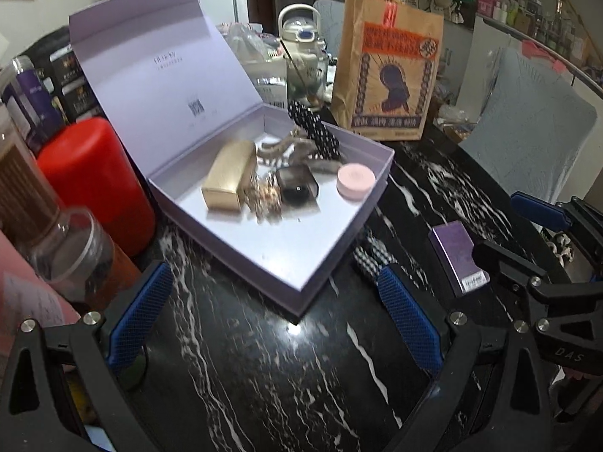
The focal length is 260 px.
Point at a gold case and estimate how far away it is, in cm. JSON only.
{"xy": [228, 173], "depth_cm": 31.3}
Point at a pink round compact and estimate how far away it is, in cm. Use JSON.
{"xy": [355, 179], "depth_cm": 31.7}
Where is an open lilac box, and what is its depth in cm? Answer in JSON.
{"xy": [295, 262], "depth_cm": 26.6}
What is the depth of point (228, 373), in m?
0.187
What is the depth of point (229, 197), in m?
0.298
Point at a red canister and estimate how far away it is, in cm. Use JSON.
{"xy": [92, 178], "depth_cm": 19.7}
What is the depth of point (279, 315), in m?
0.229
